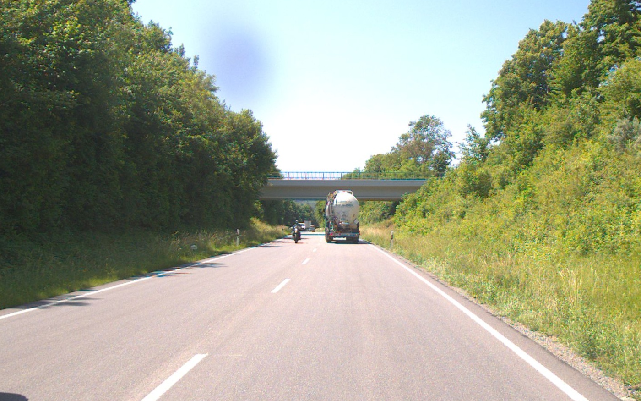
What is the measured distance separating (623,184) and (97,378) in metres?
19.5

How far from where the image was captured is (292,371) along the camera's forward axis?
759cm

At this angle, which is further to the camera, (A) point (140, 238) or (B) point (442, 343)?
(A) point (140, 238)

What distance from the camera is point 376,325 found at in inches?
434

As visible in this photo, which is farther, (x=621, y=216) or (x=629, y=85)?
(x=629, y=85)

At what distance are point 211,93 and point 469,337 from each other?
4273 centimetres

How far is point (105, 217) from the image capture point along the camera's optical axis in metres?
32.9

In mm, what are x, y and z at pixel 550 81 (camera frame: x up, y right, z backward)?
(10339, 20928, -66350)

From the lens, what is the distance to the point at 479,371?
750 cm

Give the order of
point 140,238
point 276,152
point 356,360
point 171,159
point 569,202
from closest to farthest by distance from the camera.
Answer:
point 356,360
point 569,202
point 140,238
point 171,159
point 276,152

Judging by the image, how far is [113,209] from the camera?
33.3 meters

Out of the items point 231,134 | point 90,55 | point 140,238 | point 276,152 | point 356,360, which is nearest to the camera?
point 356,360

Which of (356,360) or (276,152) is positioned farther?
(276,152)

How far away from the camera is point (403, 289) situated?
673 inches

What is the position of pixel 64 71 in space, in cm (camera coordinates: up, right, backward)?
(427, -887, -2654)

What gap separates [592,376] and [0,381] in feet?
18.5

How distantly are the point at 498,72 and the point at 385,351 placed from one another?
66.5 meters

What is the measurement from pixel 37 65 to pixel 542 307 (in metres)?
17.9

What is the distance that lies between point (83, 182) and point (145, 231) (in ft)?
30.8

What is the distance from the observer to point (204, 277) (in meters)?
20.6

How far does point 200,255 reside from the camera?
3295 cm

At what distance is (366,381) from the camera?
23.2 ft

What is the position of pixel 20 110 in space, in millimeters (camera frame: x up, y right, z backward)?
(2654, -9317, -23805)
